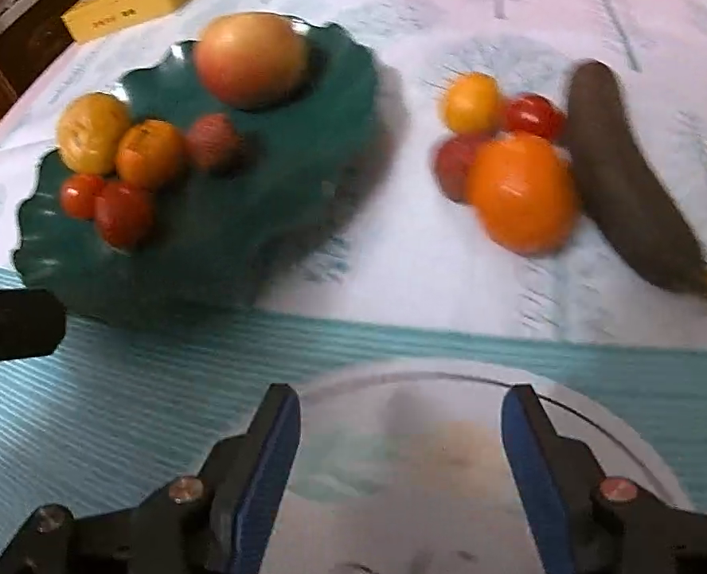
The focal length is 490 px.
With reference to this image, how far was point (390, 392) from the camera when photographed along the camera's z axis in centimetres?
17.5

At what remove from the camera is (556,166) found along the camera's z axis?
0.533ft

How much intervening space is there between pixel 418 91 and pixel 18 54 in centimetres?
134.4

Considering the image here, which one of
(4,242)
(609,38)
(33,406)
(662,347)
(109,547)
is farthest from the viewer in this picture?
(4,242)

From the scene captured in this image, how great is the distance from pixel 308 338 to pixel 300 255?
4.3 cm

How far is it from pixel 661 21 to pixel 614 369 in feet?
0.920

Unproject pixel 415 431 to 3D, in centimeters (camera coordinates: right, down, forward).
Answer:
(2.1, 5.1, 16.5)

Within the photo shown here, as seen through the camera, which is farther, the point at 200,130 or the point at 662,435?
the point at 200,130

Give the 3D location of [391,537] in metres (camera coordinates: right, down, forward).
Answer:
(0.011, 0.084, 0.147)

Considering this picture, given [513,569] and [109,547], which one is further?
[513,569]

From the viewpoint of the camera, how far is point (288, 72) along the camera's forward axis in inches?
10.16

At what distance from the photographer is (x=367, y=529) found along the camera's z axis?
0.494 feet

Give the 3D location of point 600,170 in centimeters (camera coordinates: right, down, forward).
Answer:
(9.7, -4.6, 17.0)

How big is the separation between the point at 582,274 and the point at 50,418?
0.845ft

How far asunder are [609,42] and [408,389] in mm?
262

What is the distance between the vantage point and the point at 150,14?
0.462 meters

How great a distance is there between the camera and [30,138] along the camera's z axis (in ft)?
1.277

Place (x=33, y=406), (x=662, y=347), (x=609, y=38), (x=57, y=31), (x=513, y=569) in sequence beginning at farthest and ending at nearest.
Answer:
(x=57, y=31)
(x=609, y=38)
(x=33, y=406)
(x=662, y=347)
(x=513, y=569)

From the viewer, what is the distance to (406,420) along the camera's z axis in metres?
0.168

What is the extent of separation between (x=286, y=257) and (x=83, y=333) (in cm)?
11.9

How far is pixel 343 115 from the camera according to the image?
247mm

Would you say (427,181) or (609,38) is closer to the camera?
(427,181)

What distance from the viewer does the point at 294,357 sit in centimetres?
19.3
